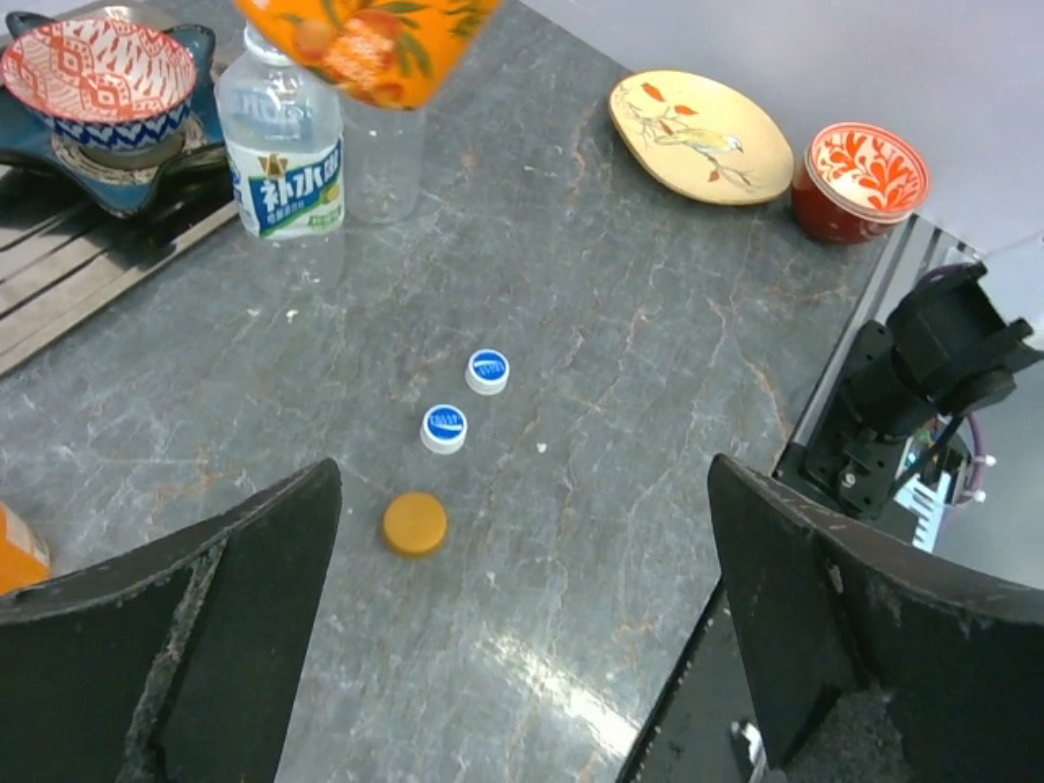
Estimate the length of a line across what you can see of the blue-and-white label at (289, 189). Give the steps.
Real size ~ 6.0 cm
Edges: (237, 191), (342, 189)
Apparent size = sqrt((342 - 237)**2 + (191 - 189)**2) = 105 px
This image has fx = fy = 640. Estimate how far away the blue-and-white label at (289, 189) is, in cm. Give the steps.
Distance = focal length * real size / apparent size = 640 * 6.0 / 105 = 36.6 cm
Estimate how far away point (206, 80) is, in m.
0.503
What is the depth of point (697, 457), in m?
0.477
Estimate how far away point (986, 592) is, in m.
0.073
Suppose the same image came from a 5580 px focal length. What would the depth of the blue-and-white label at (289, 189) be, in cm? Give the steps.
Distance = focal length * real size / apparent size = 5580 * 6.0 / 105 = 318.9 cm
